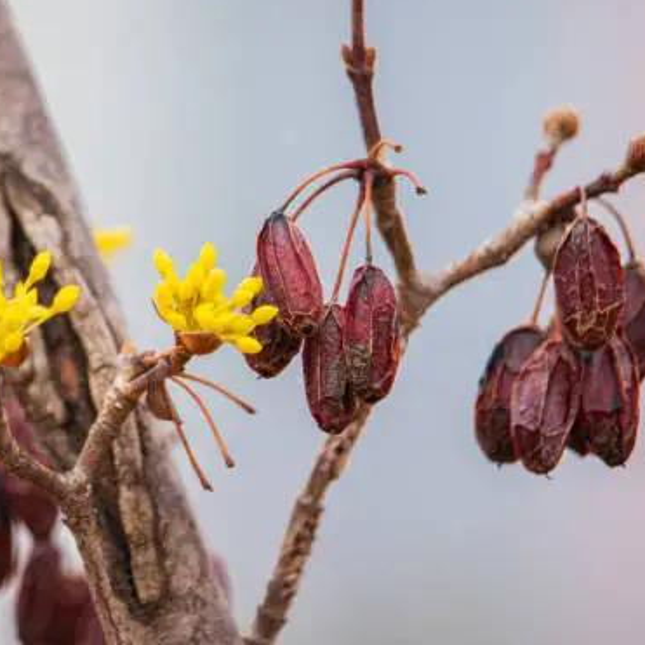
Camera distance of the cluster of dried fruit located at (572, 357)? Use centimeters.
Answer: 19.1 centimeters.
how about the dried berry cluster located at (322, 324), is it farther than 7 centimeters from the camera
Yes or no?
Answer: Yes.
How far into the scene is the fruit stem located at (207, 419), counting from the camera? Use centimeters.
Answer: 18.6 centimeters.
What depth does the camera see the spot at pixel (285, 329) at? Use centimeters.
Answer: 18.0 centimeters.
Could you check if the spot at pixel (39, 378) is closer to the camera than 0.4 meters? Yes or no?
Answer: Yes.
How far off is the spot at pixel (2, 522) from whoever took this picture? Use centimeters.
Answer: 23.3 centimeters.
